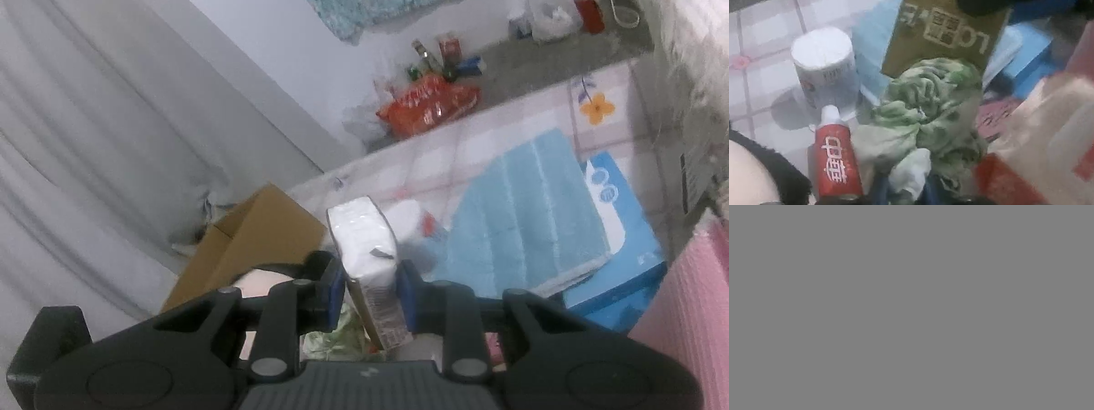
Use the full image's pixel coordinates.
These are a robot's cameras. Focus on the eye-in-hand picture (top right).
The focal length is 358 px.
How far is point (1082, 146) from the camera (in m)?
0.205
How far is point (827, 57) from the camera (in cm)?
26.9
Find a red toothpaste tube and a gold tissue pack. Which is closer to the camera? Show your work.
Red toothpaste tube: pixel (838, 160), depth ~ 24.6 cm
Gold tissue pack: pixel (945, 22), depth ~ 16.7 cm
Compare the depths: 16.7 < 24.6
Closer to the camera: gold tissue pack
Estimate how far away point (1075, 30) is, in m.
0.336
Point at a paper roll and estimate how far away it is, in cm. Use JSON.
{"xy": [824, 65], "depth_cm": 26.4}
